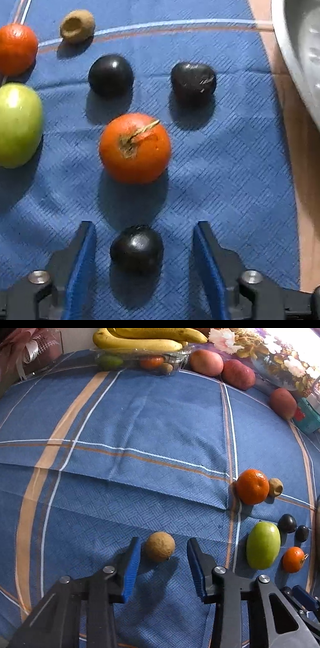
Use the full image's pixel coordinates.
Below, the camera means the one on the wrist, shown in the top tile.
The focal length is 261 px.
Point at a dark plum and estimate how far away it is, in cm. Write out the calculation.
Location: (137, 249)
Edge pixels: (111, 244), (162, 254)
Span in the image = √((162 − 111)² + (254 − 244)²) = 52 px
Actual span ≈ 2.5 cm
Distance from the camera = focal length × actual span / span in the image = 261 × 2.5 / 52 = 12.5 cm
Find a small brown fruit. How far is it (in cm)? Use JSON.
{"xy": [77, 27], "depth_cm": 15.7}
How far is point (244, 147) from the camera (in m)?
0.14
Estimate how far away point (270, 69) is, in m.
0.15
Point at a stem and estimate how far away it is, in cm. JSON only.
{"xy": [149, 126], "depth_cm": 11.9}
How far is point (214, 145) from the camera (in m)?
0.14
